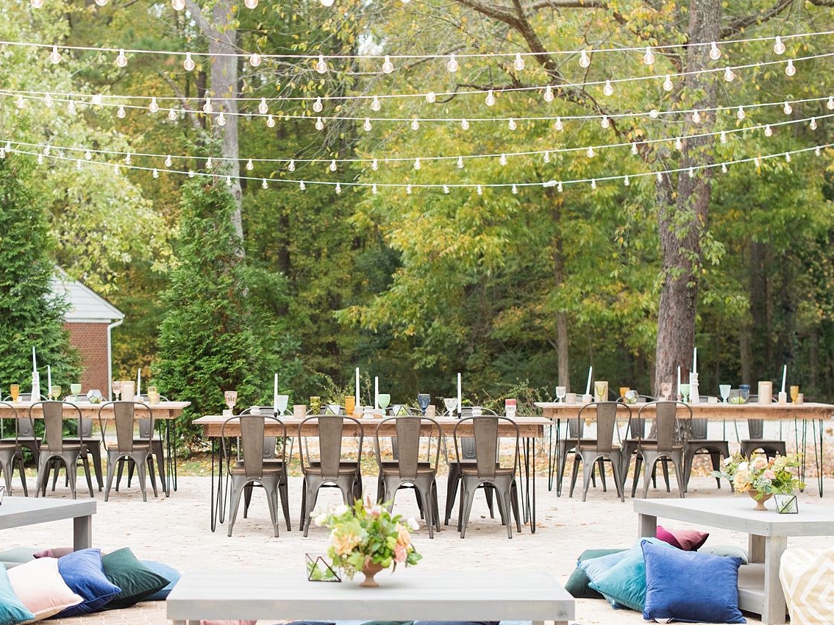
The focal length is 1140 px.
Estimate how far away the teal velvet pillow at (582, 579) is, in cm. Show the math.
Edges: (565, 588), (624, 549)
True span ≈ 39.6 cm
Span in pixels = √((624 − 565)² + (588 − 549)²) = 71 px
Depth = focal length × true span / span in pixels = 1140 × 39.6 / 71 = 635.8 cm
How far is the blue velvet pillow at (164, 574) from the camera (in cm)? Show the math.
Edges: (160, 562), (160, 600)
True span ≈ 21.2 cm
Span in pixels = 600 − 562 = 38 px
Depth = focal length × true span / span in pixels = 1140 × 21.2 / 38 = 636.0 cm
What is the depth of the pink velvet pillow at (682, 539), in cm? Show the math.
Edges: (655, 535), (705, 542)
True span ≈ 27.8 cm
Span in pixels = √((705 − 655)² + (542 − 535)²) = 50 px
Depth = focal length × true span / span in pixels = 1140 × 27.8 / 50 = 633.8 cm
